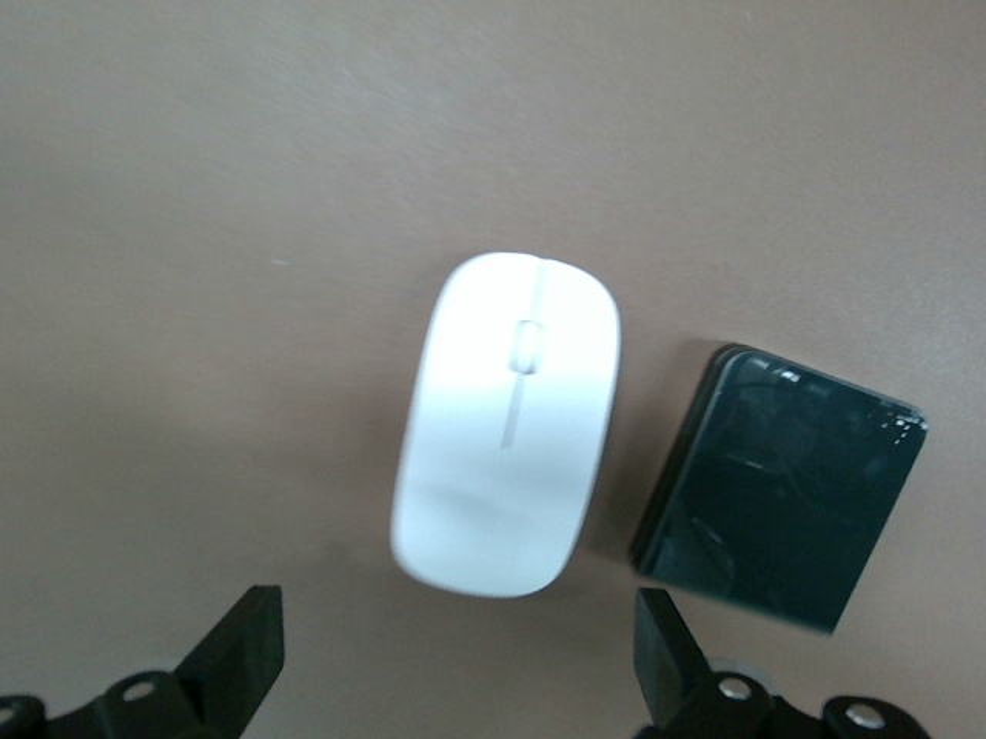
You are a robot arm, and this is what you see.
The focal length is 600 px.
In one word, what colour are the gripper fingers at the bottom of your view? Black
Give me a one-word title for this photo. Tabletop
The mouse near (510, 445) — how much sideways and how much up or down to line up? right by 1.4 cm, up by 3.9 cm
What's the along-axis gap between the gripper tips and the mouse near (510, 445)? ~2.1 cm
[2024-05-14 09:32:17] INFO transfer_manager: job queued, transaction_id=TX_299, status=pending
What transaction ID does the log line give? TX_299
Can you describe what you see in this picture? A computer mouse and a dark, glossy, square-cornered object lie on a plain brownish surface, with two black gripper fingers at the bottom edge.
